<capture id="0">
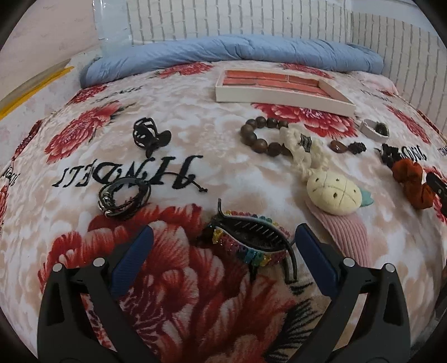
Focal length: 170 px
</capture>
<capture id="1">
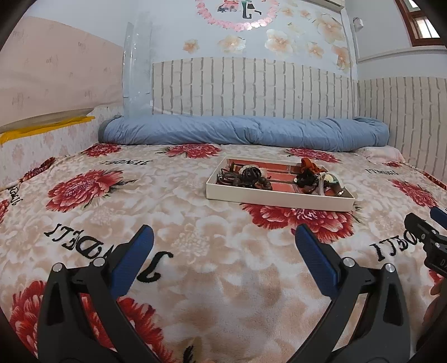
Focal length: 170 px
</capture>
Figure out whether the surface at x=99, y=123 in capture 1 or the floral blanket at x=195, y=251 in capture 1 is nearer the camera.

The floral blanket at x=195, y=251 in capture 1.

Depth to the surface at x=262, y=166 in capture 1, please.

54.8 cm.

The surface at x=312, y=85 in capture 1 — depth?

113.6 cm.

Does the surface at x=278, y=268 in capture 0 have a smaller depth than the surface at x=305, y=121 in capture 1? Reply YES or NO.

YES.

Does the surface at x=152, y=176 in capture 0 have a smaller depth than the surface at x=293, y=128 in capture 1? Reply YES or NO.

YES.

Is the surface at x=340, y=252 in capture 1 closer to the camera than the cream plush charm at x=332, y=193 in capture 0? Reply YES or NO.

NO.

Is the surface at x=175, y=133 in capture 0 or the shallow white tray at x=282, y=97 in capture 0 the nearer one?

The surface at x=175, y=133 in capture 0.

